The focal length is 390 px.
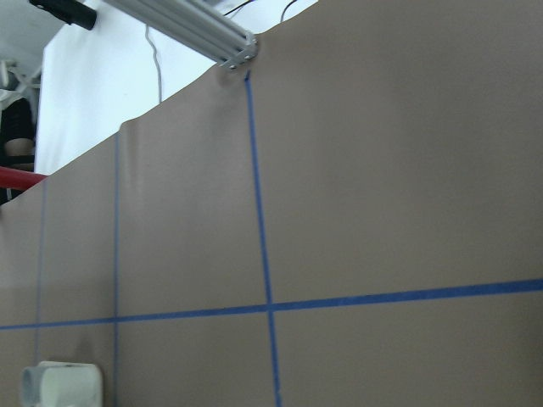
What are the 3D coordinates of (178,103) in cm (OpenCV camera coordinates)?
(-18.3, -19.4, 76.6)

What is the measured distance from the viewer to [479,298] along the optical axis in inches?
14.36

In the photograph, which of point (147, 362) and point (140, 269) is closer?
point (147, 362)

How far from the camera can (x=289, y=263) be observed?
526mm

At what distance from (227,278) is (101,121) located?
81.4 centimetres

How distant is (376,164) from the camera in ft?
1.497

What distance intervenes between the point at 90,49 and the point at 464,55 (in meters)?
1.271

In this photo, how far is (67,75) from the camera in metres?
1.444

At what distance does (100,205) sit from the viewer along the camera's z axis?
936 millimetres

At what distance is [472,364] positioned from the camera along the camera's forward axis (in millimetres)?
362

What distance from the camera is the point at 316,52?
0.541 meters

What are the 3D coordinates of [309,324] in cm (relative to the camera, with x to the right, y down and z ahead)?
(4.6, 15.3, 49.2)

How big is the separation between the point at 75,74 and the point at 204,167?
0.996 meters

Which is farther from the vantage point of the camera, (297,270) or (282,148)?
(282,148)

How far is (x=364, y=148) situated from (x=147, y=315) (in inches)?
20.72

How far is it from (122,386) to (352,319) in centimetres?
55.8

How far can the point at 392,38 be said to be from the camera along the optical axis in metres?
0.463

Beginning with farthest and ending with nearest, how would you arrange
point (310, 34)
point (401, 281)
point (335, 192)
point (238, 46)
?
point (238, 46) → point (310, 34) → point (335, 192) → point (401, 281)

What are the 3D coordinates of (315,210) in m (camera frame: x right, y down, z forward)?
(0.055, 0.011, 0.508)

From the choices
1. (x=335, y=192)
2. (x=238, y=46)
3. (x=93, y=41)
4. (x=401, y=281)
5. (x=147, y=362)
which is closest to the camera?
(x=401, y=281)

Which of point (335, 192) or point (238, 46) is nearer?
point (335, 192)

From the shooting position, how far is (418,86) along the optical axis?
0.433 metres

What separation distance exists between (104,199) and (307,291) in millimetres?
622
